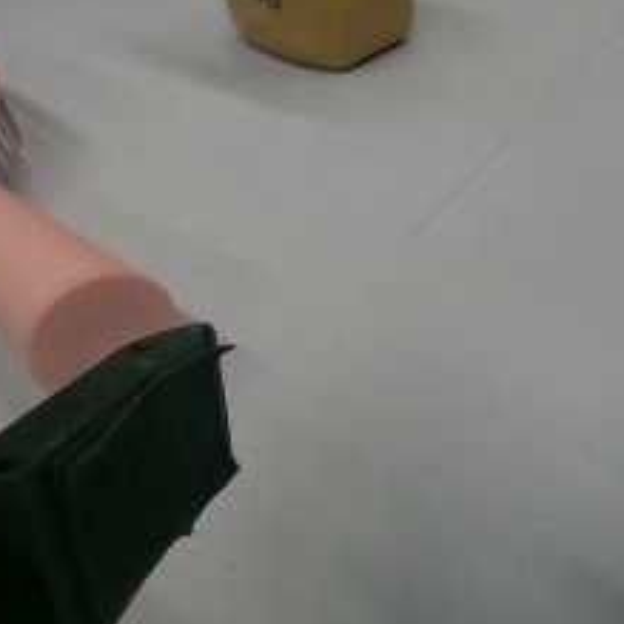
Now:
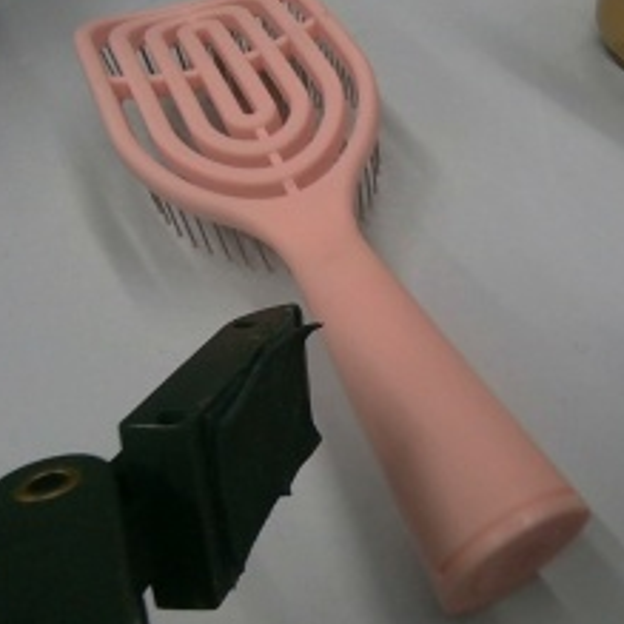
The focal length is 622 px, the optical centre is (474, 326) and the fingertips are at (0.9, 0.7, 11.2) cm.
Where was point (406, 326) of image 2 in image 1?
[10, 214]
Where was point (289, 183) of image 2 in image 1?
out of view
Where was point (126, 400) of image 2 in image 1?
out of view
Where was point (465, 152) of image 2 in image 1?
[116, 128]
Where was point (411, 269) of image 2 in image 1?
[61, 210]
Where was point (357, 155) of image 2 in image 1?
out of view
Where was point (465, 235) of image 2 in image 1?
[113, 181]
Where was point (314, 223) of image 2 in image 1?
out of view
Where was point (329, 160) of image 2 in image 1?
out of view
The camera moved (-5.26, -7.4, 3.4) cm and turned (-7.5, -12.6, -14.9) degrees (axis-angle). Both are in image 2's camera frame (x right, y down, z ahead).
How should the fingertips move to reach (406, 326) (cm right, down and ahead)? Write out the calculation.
Match in image 1: (10, 214)
Lens distortion: small
With the camera's turn undone = (10, 214) rotated by (7.5, 12.6, 14.9) degrees = (229, 56)
Parallax in y = 56 - 326 = -270 px
Pixels from centre = 56 - 326 = -270 px
Depth = (focal length · move down - pixels from centre · move ahead) / parallax = (622 · (-7.4) - (-270) · 3.4) / (-270) = (-4602.8 - (-918)) / (-270) = -3684.8 / (-270) = 13.6 cm
Right of the camera = (x - centre x) · depth / focal length = (406 - 474) · 13.6 / 622 = -1.5 cm
Down from the camera = (y - centre y) · depth / focal length = (326 - 326) · 13.6 / 622 = 0.0 cm
From the fingertips = (right, down, depth) - fingertips = (-1.5, 0.0, 13.6) - (0.9, 0.7, 11.2) = (-2.4, -0.7, 2.4) cm
Between the fingers? no
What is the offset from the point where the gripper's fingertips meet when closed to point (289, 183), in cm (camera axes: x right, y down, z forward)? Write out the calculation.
Match in image 1: out of view, so can't triangulate
Depth by eye ≈ 16.0 cm
Right of the camera = (x - centre x) · depth / focal length = (289 - 474) · 16.0 / 622 = -4.8 cm
Down from the camera = (y - centre y) · depth / focal length = (183 - 326) · 16.0 / 622 = -3.7 cm
From the fingertips = (right, down, depth) - fingertips = (-4.8, -3.7, 16.0) - (0.9, 0.7, 11.2) = (-5.7, -4.4, 4.8) cm
Between the fingers? no
